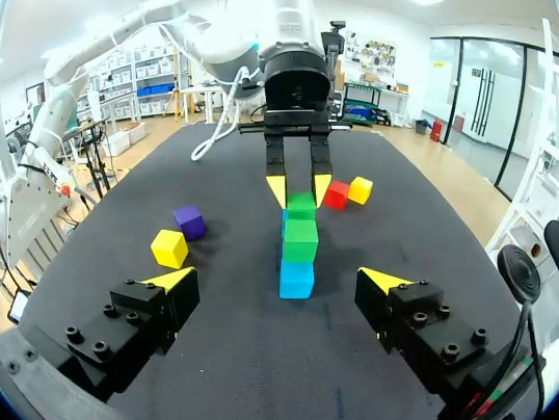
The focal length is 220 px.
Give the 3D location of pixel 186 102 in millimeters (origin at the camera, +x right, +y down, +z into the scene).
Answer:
(-1014, -1141, 2013)

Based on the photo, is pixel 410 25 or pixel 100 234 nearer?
pixel 100 234

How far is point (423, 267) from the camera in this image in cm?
23.1

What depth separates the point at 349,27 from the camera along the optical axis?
9.807ft

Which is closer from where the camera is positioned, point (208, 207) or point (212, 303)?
point (212, 303)

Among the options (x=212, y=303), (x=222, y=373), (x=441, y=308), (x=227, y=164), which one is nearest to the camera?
(x=441, y=308)

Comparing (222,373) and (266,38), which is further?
(266,38)

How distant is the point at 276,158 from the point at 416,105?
5072 millimetres

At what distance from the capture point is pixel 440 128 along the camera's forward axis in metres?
3.281

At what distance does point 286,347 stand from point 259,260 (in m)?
0.106

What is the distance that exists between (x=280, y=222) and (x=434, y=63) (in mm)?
5169

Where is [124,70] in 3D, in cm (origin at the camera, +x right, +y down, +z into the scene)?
(-337.1, -288.9, 308.2)

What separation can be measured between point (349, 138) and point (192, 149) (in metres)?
0.435

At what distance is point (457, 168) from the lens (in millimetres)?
2397

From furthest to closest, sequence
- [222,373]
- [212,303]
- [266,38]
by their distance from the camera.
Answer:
[266,38] → [212,303] → [222,373]

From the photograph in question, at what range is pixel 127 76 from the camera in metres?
3.180

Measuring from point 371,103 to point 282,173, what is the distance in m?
4.291

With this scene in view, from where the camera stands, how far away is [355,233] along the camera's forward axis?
0.285 m

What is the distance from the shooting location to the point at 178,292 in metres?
0.080

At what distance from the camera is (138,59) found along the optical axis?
3.005 m

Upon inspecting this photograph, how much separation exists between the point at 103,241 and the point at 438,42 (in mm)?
5439

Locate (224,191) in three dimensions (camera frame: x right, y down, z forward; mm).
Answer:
(-90, -29, 353)

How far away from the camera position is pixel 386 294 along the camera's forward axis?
7.8 centimetres
